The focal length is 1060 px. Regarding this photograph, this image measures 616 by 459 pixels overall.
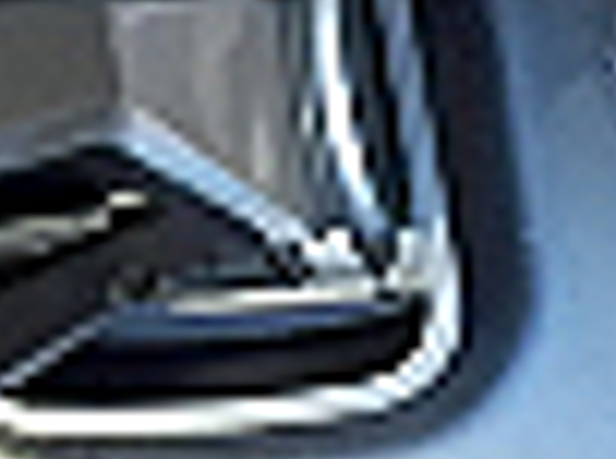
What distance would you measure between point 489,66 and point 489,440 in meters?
0.137

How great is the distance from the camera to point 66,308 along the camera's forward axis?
0.227 m

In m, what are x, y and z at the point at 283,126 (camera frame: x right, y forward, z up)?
(-0.007, 0.303, 0.030)

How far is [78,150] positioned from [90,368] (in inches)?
8.82

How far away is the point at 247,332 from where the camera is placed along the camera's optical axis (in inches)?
16.77

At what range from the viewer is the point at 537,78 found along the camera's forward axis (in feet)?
1.240

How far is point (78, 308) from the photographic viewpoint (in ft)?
0.756

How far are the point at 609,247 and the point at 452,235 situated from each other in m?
0.055

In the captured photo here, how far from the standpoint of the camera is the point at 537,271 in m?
0.385

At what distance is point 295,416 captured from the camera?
0.389 metres

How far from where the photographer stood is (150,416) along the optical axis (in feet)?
1.331

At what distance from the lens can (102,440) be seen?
44.4 cm

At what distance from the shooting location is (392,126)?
35.7cm

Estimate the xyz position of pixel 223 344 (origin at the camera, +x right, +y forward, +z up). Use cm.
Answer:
(-3.4, 43.1, -4.5)

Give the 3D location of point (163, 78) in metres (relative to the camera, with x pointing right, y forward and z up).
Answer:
(-0.035, 0.248, 0.036)
